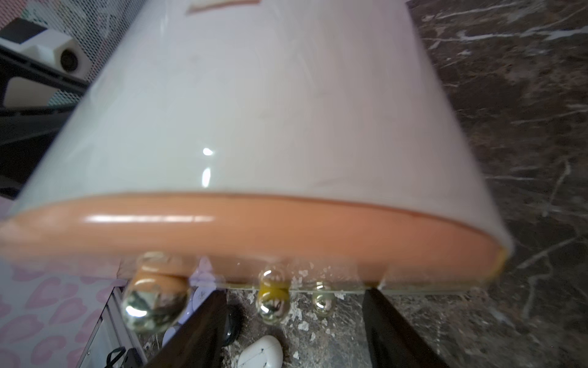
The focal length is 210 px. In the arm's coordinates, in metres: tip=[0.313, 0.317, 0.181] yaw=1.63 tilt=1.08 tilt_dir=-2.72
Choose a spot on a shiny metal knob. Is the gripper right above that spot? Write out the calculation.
Shiny metal knob: at (321, 308)
Going straight down, the gripper lands at: (292, 302)
Offset right in the picture ≈ -0.065 m (as if seen from straight overhead; perspective puts the point's pixel right of the landing spot)
Offset up in the picture ≈ -0.001 m
Picture right, in the arm's axes = (cos(yaw), sin(yaw)) = (cos(1.63), sin(1.63)) = (-0.059, 0.998)
Picture up, in the arm's axes = (-sin(yaw), cos(yaw)) = (-0.998, -0.059)
Move = offset right * picture right + offset up * picture up = -0.065 * (-0.059, 0.998) + (-0.001) * (-0.998, -0.059) = (0.005, -0.065) m
Goal = tip + move = (0.313, 0.317) + (0.005, -0.065) = (0.318, 0.252) m
Length of the move = sqrt(0.005^2 + (-0.065)^2) = 0.065 m
Lined up (within 0.02 m)? 0.065 >= 0.02, so no
